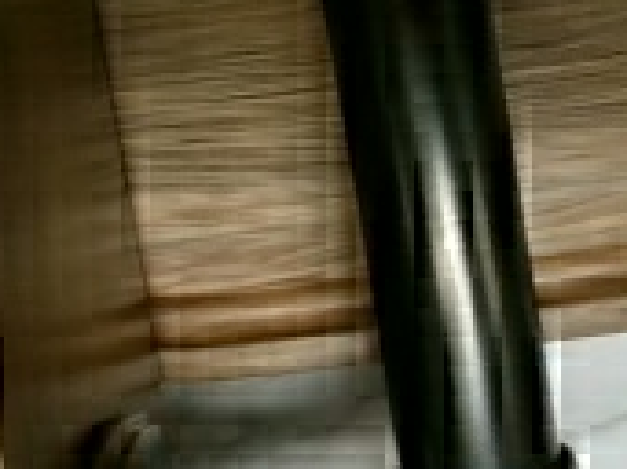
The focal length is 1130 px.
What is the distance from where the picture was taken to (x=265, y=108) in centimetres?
20.5

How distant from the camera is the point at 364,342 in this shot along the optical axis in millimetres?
212

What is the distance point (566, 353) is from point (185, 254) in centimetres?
7.8

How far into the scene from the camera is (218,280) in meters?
0.209

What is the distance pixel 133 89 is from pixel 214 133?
1.6 centimetres

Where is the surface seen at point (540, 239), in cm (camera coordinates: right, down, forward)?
(4.2, 0.1, 20.9)

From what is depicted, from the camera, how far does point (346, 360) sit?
21.3 cm

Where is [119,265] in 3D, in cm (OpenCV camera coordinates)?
(-3.2, 0.5, 18.9)

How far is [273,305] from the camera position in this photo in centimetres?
21.0

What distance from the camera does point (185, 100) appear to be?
8.05 inches

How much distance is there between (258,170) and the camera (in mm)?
206

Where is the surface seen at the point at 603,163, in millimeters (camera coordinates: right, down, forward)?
(54, -13, 207)

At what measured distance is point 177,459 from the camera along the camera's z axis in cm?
22.6

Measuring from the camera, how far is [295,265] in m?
0.209

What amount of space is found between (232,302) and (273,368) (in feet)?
0.048

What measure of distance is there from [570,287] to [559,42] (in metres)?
0.046
